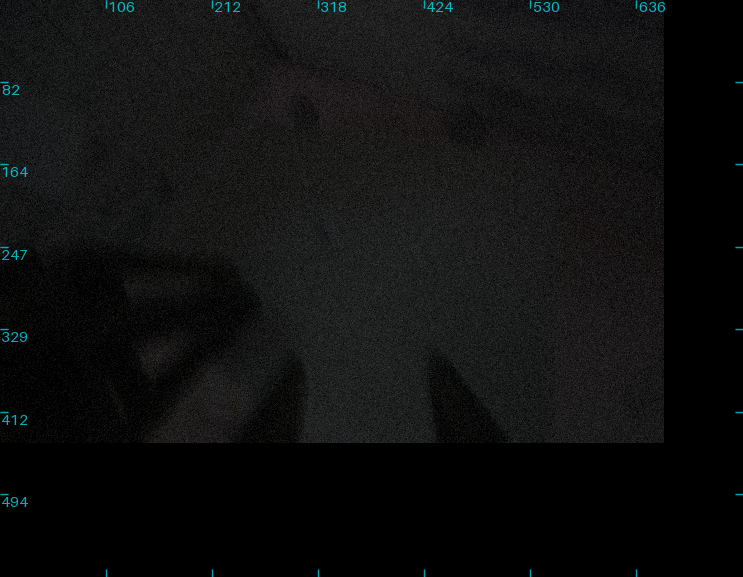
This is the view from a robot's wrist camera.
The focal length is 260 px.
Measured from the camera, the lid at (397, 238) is 18.4 centimetres away.
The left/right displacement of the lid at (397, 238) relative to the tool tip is 2.3 centimetres to the right.
